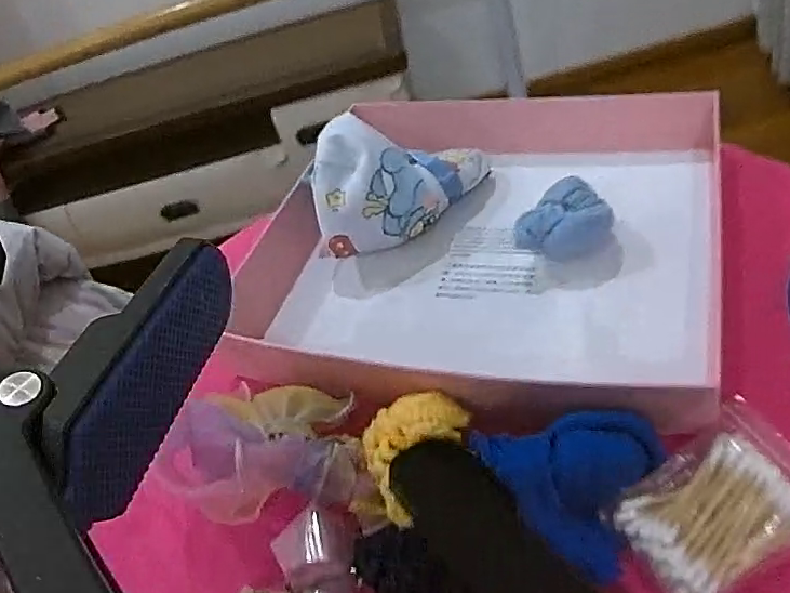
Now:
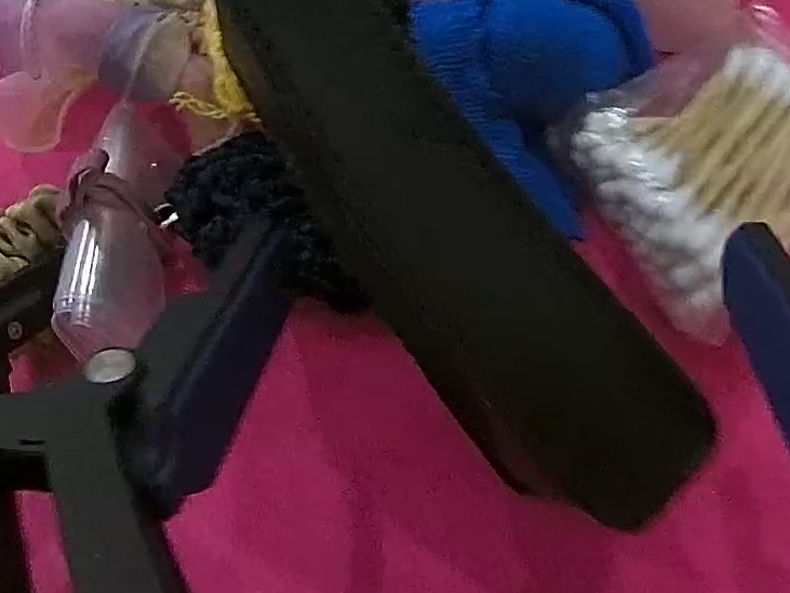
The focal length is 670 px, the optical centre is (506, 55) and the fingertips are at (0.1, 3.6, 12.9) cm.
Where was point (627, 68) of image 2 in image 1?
[647, 465]
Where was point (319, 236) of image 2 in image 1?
[463, 587]
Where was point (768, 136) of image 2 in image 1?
[737, 502]
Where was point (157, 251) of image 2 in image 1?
out of view
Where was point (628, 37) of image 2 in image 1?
[647, 447]
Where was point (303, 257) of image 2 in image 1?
out of view
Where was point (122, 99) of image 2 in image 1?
[311, 504]
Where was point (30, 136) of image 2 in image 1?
[233, 516]
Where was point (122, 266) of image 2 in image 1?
out of view
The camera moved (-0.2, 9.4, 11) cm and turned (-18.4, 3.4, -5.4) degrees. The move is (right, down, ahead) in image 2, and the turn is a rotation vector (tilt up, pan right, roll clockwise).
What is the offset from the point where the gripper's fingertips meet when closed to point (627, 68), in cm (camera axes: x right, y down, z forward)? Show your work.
In image 1: (647, 465)
Lens distortion: too large to triangulate
Depth ≈ 19.4 cm
Right of the camera = (x - centre x) * depth / focal length = (627 - 506) * 19.4 / 670 = 3.5 cm
Down from the camera = (y - centre y) * depth / focal length = (68 - 55) * 19.4 / 670 = 0.4 cm
From the fingertips = (right, down, depth) - fingertips = (3.5, 0.4, 19.4) - (0.1, 3.6, 12.9) = (3.4, -3.2, 6.5) cm
Between the fingers? no
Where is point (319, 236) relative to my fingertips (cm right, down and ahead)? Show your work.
In image 1: (463, 587)
Lens distortion: too large to triangulate
Depth ≈ 16.5 cm
Right of the camera ≈ -4.9 cm
Down from the camera ≈ 4.7 cm
From the fingertips = (right, down, depth) - fingertips = (-4.9, 4.7, 16.5) - (0.1, 3.6, 12.9) = (-5.0, 1.1, 3.6) cm
Between the fingers? no
